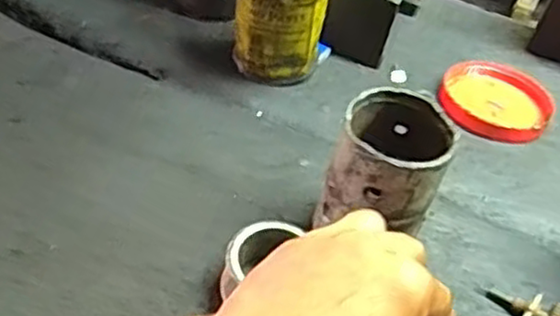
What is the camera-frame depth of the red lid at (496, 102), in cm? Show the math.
Edges: (440, 80), (549, 123)
True span parallel to the image plane: about 10.1 cm
Span in the image = sqrt((549 - 440)^2 + (123 - 80)^2) = 117 px
Focal length: about 690 px
Distance = focal length * true span / span in the image = 690 * 10.1 / 117 = 59.6 cm
